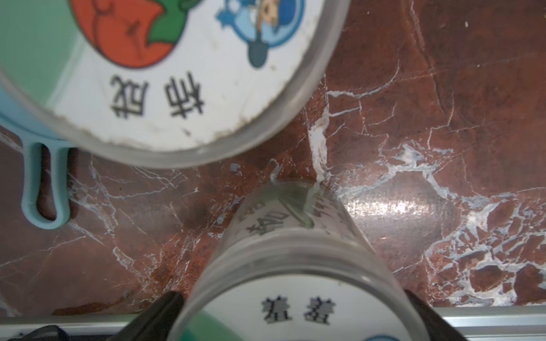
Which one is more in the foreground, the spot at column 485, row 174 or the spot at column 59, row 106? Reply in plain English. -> The nearer one is the spot at column 59, row 106.
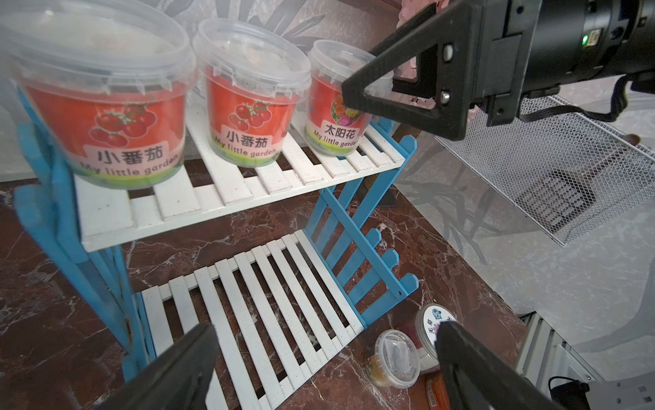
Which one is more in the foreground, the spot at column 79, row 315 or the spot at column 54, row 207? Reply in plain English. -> The nearer one is the spot at column 54, row 207.
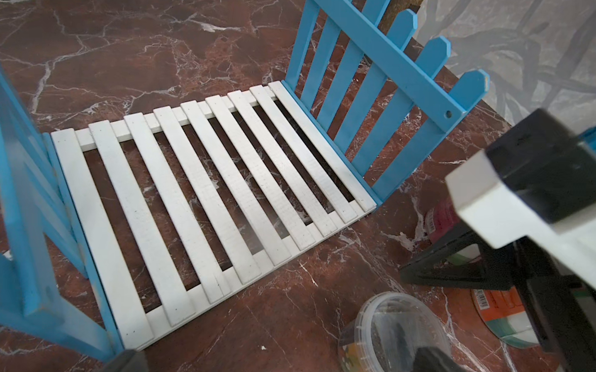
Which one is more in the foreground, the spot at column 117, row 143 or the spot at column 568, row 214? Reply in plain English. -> The nearer one is the spot at column 568, row 214.
